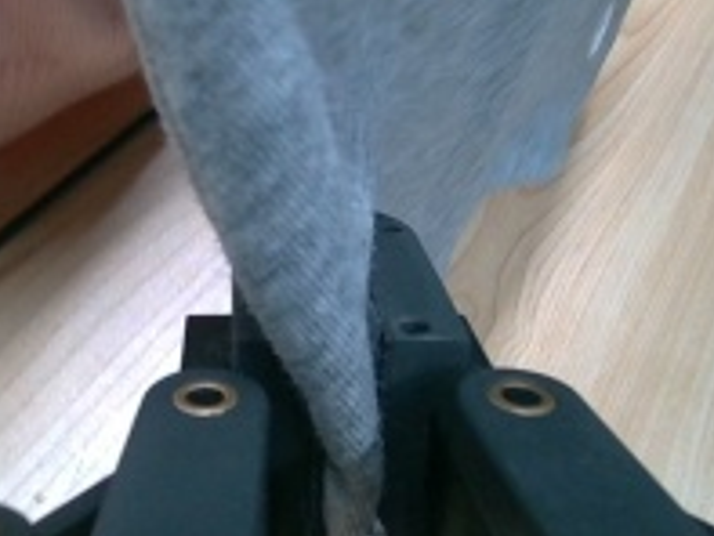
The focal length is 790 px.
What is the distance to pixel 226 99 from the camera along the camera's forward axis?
0.07m

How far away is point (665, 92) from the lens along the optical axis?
1.116ft

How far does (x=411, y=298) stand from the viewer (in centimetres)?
9.1

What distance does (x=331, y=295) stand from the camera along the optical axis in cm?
7.5

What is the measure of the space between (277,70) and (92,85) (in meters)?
0.18

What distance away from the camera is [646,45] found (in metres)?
0.36

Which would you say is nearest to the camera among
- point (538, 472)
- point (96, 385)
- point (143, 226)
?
point (538, 472)

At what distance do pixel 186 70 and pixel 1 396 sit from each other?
0.17 m

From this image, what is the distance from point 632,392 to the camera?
0.25 metres

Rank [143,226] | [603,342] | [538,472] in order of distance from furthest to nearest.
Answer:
1. [603,342]
2. [143,226]
3. [538,472]

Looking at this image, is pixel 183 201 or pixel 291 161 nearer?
pixel 291 161

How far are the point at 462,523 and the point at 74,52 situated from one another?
0.18 meters

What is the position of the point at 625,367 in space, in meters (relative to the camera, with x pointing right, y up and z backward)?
(0.081, -0.030, -0.259)

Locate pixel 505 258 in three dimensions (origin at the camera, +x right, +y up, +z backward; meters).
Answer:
(0.048, 0.003, -0.271)

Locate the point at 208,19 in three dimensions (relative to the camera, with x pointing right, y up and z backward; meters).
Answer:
(-0.012, 0.020, -0.062)

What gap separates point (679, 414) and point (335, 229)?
0.686 ft

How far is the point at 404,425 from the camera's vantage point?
82 millimetres

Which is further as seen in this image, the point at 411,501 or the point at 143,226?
the point at 143,226

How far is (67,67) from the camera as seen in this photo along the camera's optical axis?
209 mm

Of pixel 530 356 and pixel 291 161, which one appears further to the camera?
pixel 530 356

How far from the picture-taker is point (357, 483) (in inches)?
3.25

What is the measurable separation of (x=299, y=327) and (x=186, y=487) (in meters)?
0.02
